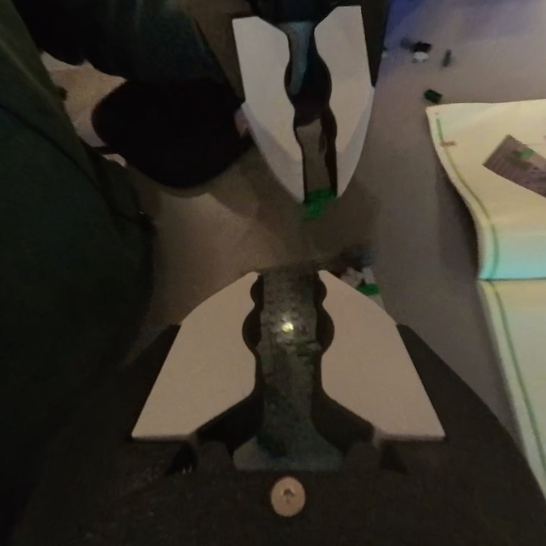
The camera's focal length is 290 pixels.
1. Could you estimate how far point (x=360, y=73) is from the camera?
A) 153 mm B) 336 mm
A
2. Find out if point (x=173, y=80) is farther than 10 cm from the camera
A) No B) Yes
B
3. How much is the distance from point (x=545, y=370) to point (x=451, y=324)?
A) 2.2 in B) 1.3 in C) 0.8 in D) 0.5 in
A
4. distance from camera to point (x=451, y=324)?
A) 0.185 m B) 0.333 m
A
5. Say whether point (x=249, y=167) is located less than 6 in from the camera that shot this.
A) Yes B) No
B
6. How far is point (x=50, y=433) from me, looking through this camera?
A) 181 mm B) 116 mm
A
